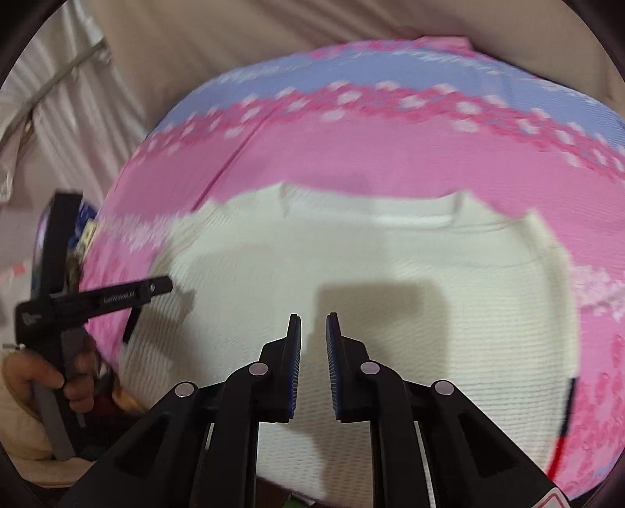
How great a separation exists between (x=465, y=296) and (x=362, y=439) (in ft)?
0.43

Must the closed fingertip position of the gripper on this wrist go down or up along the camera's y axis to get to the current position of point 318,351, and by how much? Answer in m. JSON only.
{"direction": "down", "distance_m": 0.030}

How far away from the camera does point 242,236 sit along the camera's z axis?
249 millimetres

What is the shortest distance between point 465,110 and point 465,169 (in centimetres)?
14.0

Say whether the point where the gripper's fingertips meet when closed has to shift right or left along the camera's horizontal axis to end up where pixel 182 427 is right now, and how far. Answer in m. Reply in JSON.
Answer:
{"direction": "left", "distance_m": 0.038}

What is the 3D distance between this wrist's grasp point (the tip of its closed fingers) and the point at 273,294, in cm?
8.8

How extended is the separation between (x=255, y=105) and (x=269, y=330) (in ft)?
1.29

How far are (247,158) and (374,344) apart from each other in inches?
11.21

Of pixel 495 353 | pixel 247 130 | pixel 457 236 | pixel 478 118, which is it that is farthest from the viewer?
pixel 247 130

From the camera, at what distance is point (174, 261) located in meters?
0.25

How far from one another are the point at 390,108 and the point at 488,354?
320 mm

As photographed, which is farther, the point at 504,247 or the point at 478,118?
the point at 478,118

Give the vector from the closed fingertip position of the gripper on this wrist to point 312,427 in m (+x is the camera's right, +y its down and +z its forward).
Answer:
(-0.001, 0.081, 0.011)

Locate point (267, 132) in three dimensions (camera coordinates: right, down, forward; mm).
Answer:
(-67, -195, 323)

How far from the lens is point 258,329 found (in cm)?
19.5

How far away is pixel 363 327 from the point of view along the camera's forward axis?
6.72 inches

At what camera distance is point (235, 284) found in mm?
224

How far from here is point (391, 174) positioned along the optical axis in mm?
229

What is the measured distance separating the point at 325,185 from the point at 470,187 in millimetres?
155

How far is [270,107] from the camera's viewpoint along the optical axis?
1.154 ft

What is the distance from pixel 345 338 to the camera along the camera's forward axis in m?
0.10

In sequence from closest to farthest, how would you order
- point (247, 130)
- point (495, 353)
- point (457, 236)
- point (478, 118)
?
point (495, 353), point (457, 236), point (478, 118), point (247, 130)

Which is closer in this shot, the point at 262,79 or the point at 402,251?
the point at 402,251

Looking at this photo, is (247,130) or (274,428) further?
(247,130)

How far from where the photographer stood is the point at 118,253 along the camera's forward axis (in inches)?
13.09

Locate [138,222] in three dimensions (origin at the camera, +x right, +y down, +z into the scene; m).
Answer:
(-0.306, -0.069, 0.341)

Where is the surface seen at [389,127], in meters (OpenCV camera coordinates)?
(0.099, -0.169, 0.260)
